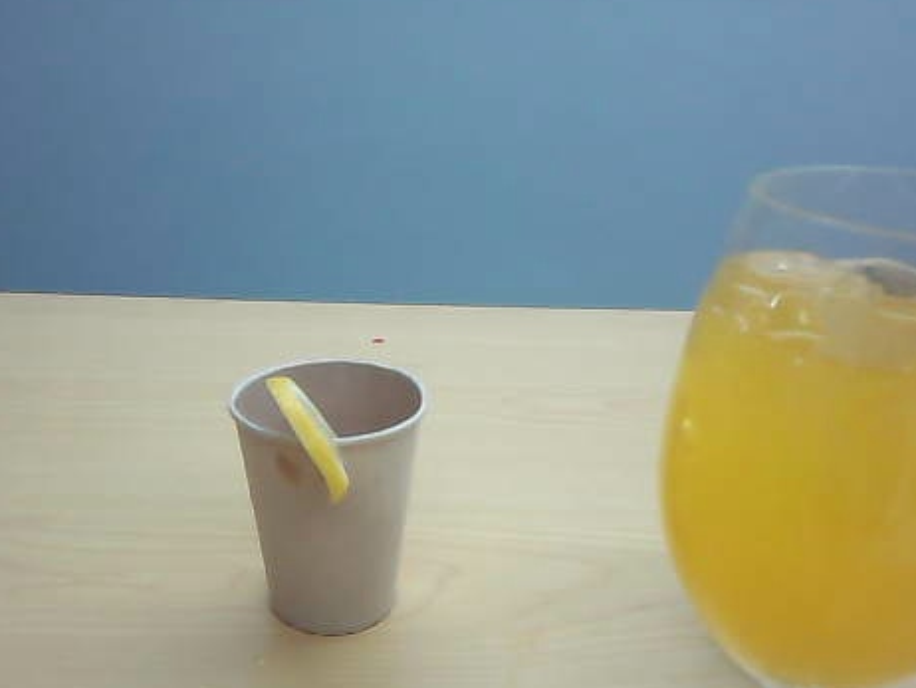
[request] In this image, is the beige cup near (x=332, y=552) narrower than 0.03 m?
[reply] No.
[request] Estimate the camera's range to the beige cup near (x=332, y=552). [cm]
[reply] 33.5 cm.
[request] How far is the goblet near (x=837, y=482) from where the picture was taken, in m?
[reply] 0.154 m.
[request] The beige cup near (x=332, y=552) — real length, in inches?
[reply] 4.3 in.
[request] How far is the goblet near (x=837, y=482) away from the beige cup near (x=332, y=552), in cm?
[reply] 20.9 cm.
